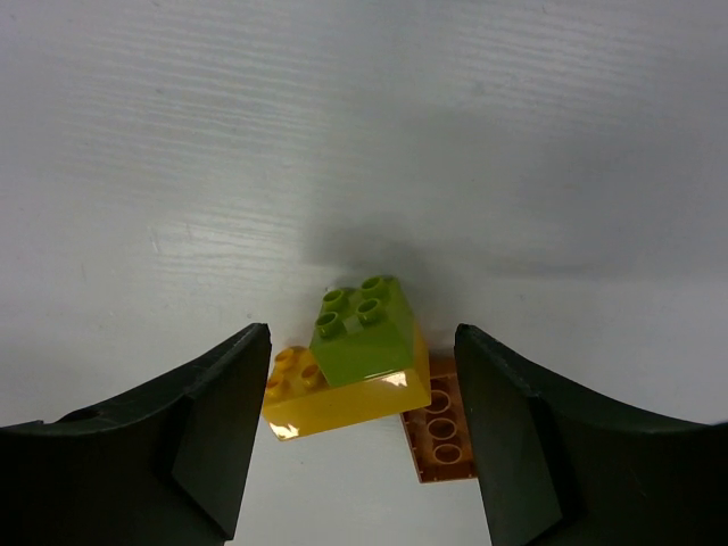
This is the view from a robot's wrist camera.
> Based on this wrist cam shot, is the brown-orange brick @ (440, 428) left of where the TCP is now?
[A] Yes [B] No
B
> What lateral offset do the fingertips have to make up to be aligned with the yellow brick @ (324, 400)?
1.3 cm left
> Euclidean distance, fingertips → the lime brick @ (366, 328)?
0.3 cm
